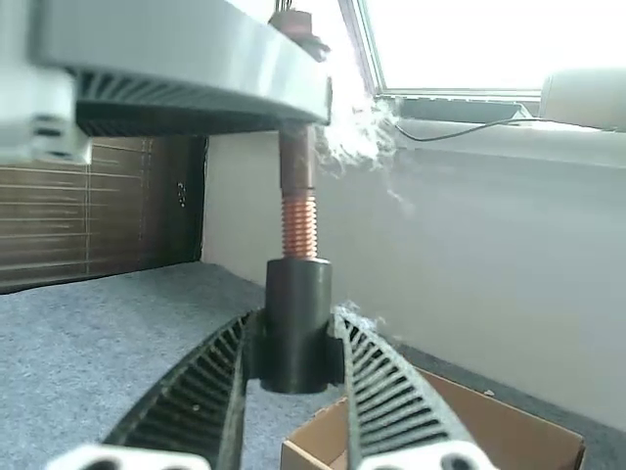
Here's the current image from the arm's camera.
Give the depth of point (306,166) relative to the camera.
~11.8 cm.
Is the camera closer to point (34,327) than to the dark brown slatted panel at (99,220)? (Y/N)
Y.
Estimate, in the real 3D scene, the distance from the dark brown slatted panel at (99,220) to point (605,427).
~69.5 cm.
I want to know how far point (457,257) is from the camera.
~50.1 cm.
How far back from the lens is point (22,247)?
~61.1 cm.
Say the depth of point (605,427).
~41.4 cm.
